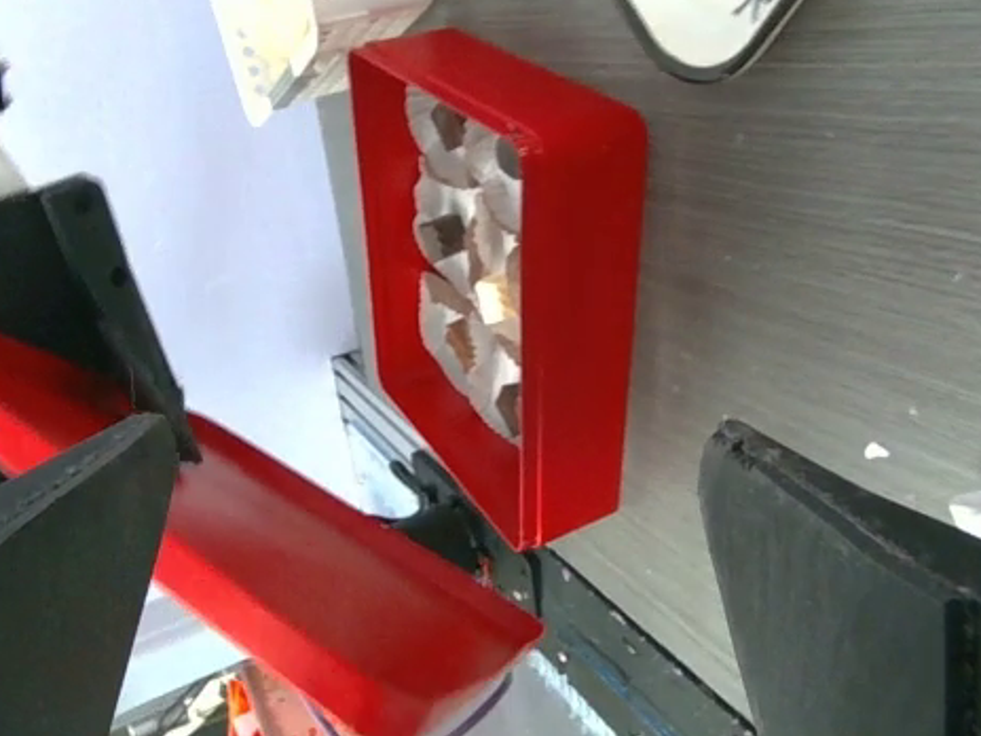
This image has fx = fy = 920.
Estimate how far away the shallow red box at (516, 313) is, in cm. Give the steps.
Real size ≈ 27.2 cm
Endpoints: (492, 44), (537, 543)
Size in the image = sqrt((537 - 492)^2 + (543 - 44)^2) = 501 px
Depth = focal length * real size / size in the image = 920 * 27.2 / 501 = 49.9 cm
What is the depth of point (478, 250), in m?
0.550
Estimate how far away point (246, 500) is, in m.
0.319
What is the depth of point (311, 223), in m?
0.928
